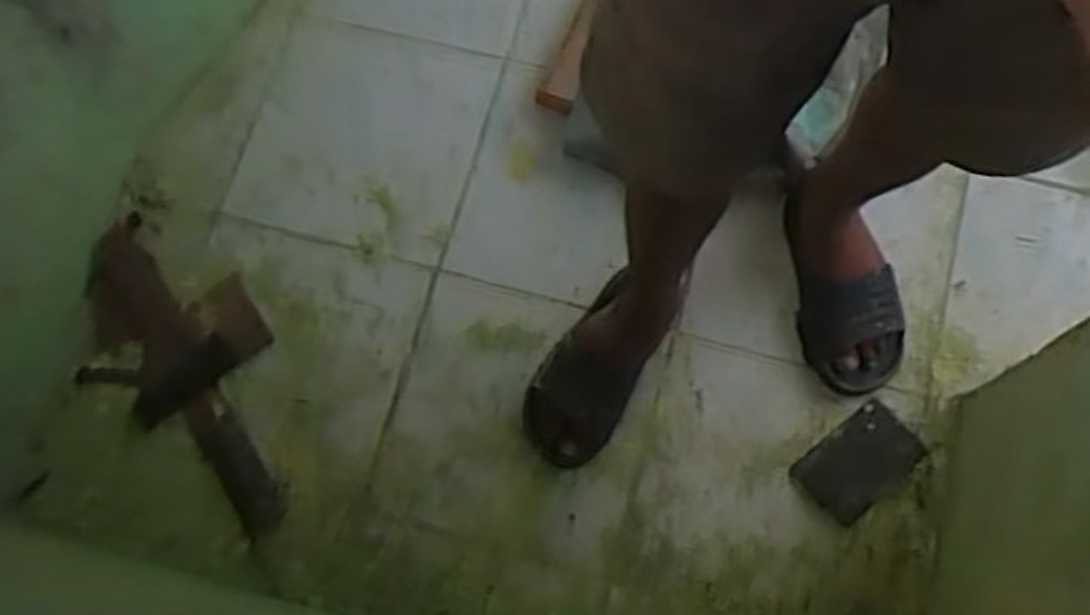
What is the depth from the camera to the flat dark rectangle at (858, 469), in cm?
115.7
